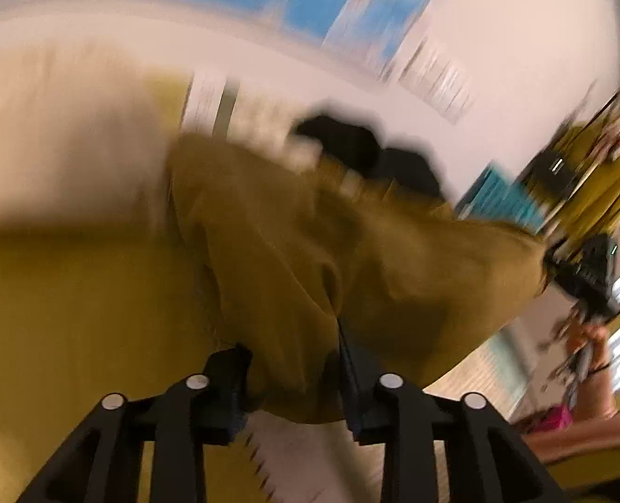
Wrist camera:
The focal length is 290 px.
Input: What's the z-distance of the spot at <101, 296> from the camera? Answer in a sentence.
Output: The spot at <101, 296> is at a depth of 15.3 centimetres.
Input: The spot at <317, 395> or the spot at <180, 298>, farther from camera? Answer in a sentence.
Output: Given the spot at <317, 395> and the spot at <180, 298>, the farther one from the lens is the spot at <180, 298>.
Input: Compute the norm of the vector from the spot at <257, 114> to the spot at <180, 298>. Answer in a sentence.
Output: The estimated distance from the spot at <180, 298> to the spot at <257, 114> is 32.9 centimetres.
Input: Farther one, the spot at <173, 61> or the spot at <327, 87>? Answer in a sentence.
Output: Checking the spot at <173, 61> against the spot at <327, 87>, the farther from the camera turns out to be the spot at <327, 87>.
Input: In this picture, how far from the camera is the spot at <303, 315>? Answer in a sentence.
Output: The camera depth at the spot at <303, 315> is 10.0 centimetres.
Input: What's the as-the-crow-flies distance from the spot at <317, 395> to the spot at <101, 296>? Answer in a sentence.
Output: The spot at <101, 296> lies at a distance from the spot at <317, 395> of about 15.6 centimetres.
